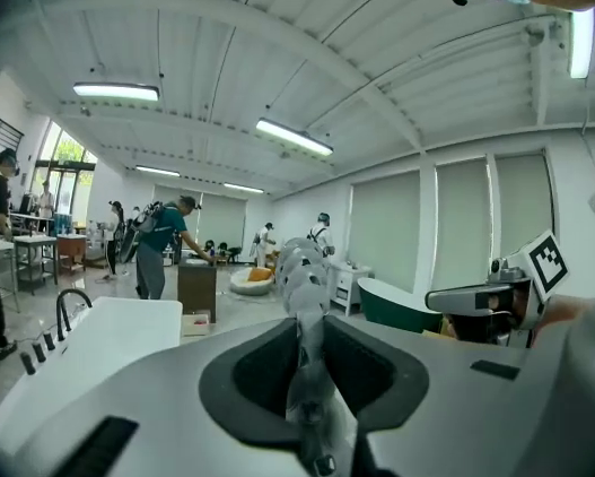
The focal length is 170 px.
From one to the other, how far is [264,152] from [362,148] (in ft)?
6.455

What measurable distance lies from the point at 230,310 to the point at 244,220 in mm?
3282

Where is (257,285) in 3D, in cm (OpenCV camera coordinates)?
(-78.6, 93.1, 328.2)

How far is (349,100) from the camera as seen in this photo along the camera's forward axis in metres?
1.438

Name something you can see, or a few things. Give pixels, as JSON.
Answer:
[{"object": "mat", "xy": [299, 278]}]

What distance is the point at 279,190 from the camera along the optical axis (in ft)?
17.241

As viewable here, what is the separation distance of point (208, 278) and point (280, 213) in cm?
422.9

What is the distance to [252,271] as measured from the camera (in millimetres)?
3715

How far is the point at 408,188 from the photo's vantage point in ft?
8.363

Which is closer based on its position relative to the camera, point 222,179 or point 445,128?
point 445,128

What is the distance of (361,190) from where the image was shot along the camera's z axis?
3388mm

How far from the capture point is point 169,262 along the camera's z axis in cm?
443.2

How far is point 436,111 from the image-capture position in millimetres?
1439

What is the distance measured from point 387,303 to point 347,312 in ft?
3.166

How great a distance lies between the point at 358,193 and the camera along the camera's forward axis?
3454 mm

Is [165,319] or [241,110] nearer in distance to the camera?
[165,319]

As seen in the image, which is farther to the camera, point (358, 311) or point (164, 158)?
point (164, 158)

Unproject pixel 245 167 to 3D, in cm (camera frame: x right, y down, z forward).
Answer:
(-137.0, -184.4, 417.6)
